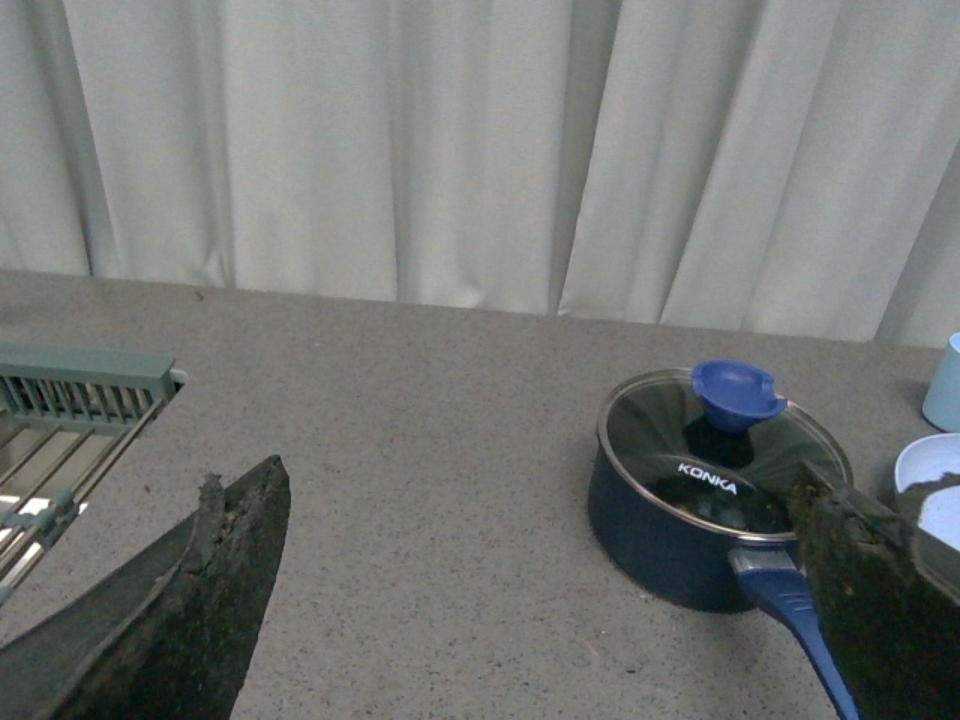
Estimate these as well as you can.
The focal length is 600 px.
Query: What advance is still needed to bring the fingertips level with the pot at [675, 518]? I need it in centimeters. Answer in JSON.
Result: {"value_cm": 18.6}
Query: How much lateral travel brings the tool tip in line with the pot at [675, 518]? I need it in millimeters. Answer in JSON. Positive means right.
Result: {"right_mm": 108}
